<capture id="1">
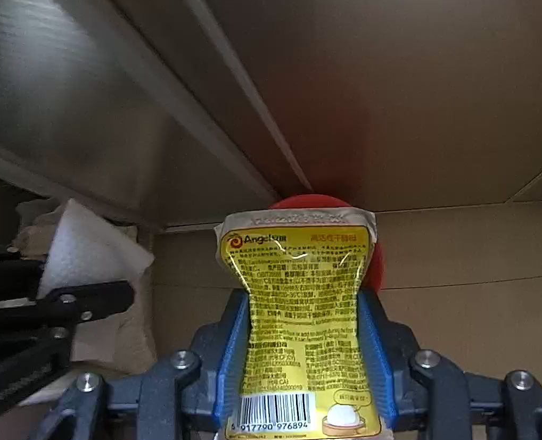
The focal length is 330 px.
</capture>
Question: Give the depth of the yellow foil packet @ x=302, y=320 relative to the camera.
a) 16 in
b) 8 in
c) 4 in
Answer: c

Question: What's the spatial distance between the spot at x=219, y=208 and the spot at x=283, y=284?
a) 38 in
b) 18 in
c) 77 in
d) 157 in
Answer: b

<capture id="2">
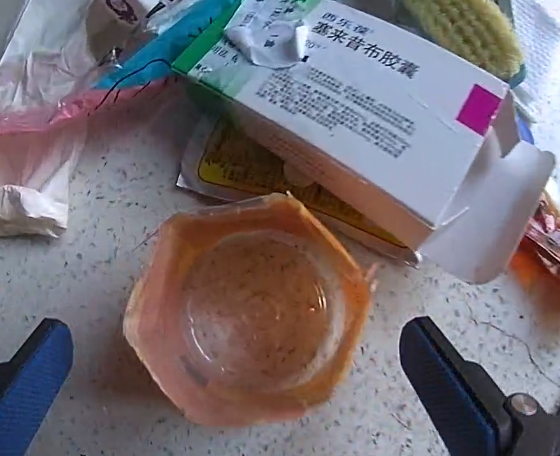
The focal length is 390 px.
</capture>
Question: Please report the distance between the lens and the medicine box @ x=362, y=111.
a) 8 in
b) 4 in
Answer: b

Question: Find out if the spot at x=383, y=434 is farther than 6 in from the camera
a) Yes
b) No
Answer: b

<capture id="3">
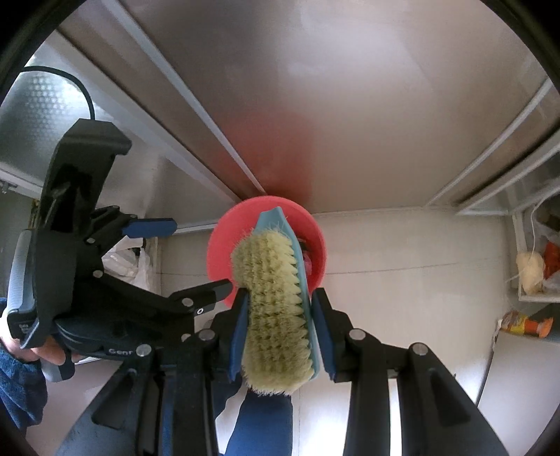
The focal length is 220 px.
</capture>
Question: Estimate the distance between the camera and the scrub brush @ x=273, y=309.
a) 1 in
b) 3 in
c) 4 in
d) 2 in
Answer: c

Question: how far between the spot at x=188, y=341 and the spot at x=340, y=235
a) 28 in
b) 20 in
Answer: b

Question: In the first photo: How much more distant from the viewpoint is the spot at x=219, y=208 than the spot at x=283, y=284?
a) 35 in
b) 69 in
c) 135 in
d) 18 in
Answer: d

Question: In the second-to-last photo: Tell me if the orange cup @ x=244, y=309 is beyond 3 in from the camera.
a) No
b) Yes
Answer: b

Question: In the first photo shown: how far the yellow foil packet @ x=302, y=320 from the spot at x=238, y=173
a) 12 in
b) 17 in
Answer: a

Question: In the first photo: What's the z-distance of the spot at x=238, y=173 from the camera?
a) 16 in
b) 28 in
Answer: a

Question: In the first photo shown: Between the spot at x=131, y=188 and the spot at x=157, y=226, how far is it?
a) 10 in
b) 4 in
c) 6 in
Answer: a

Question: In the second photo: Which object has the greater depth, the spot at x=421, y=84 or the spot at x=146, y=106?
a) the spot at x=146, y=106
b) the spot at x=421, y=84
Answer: a

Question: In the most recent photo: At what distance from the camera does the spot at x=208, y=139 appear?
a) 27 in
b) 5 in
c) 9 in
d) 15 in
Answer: c

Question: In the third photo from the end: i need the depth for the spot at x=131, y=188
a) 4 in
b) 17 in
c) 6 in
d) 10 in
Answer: b

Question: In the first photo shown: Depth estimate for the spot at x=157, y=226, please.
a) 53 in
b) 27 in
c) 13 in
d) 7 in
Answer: b

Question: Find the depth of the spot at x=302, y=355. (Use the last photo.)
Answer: 3 in

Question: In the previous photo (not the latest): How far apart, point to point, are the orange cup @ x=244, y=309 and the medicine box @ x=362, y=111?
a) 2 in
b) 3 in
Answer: b

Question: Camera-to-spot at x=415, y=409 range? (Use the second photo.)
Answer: 5 in

